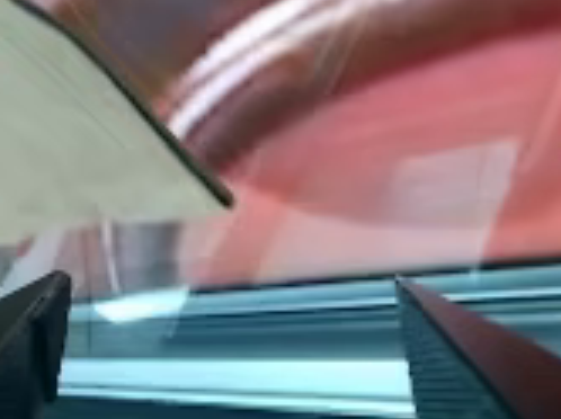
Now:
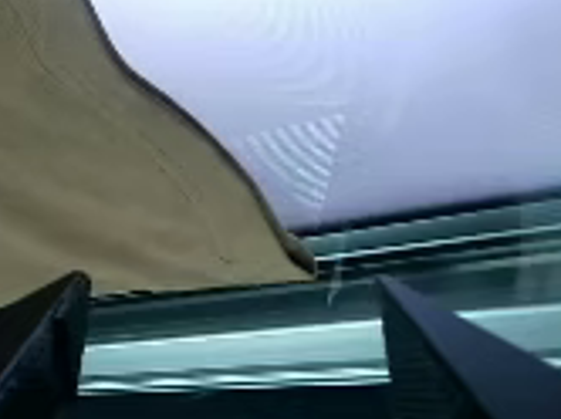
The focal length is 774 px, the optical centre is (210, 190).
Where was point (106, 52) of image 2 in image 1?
moved
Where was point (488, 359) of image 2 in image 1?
on the gripper
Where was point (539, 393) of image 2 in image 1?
on the gripper
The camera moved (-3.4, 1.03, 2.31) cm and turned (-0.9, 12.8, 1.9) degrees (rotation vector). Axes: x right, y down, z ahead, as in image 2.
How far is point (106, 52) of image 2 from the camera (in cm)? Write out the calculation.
Match in image 1: it moved, so can't triangulate
Depth by eye ≈ 21.7 cm
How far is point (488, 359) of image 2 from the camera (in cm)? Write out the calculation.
Match in image 1: it moves with the camera, so can't triangulate
Depth by eye ≈ 12.2 cm
